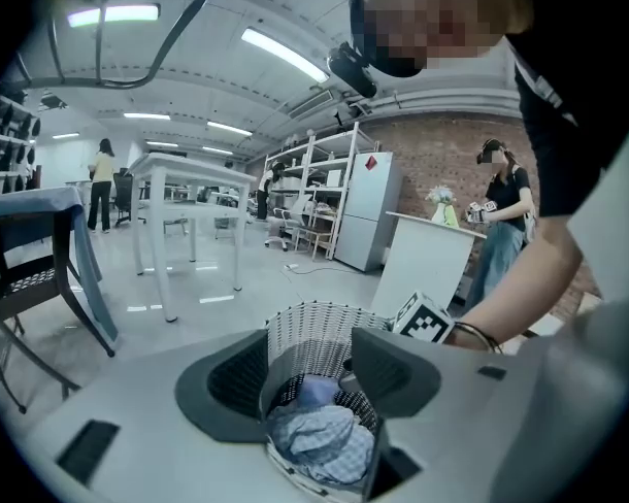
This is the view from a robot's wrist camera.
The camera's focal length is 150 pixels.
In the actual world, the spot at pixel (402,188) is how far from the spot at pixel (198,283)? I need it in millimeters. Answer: 2709 mm
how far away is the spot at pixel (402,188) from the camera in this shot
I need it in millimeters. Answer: 2054 mm
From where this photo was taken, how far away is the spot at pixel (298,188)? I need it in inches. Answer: 114.7 in
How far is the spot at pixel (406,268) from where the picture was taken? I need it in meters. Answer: 0.915 m
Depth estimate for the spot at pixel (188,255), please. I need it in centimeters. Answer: 140.8 cm
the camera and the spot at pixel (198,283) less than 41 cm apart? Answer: Nope
